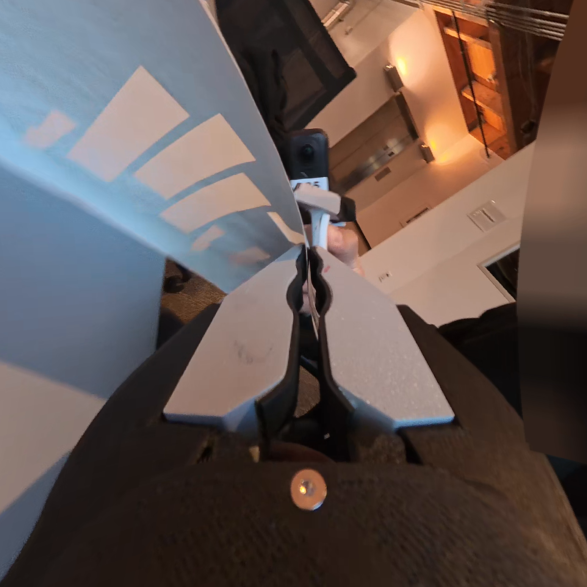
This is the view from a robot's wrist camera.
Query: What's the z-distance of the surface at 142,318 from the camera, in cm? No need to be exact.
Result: Close to 18 cm.
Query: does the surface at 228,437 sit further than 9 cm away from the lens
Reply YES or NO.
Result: NO
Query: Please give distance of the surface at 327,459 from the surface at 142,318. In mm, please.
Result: roughly 194 mm
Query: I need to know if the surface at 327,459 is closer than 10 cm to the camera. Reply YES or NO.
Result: NO
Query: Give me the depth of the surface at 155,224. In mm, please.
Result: Roughly 151 mm from the viewpoint.
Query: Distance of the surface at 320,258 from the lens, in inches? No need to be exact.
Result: The depth is 5 in.
